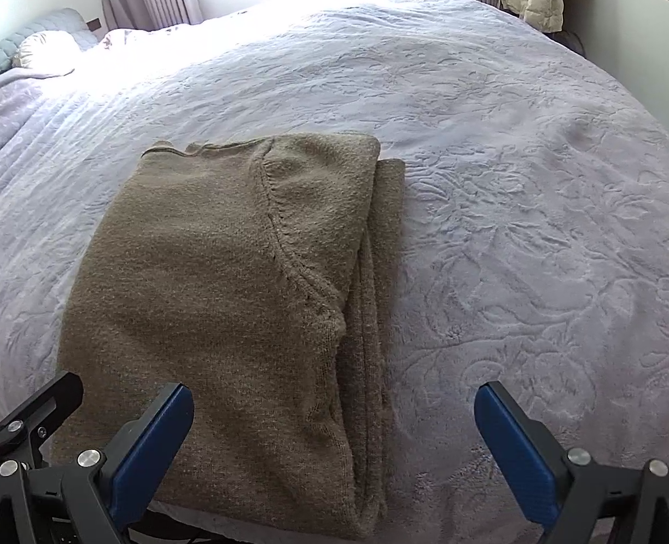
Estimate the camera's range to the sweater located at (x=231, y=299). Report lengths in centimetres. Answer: 15.9
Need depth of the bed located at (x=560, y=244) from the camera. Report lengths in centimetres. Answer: 18.2
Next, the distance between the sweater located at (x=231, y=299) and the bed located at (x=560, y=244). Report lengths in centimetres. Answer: 20.1
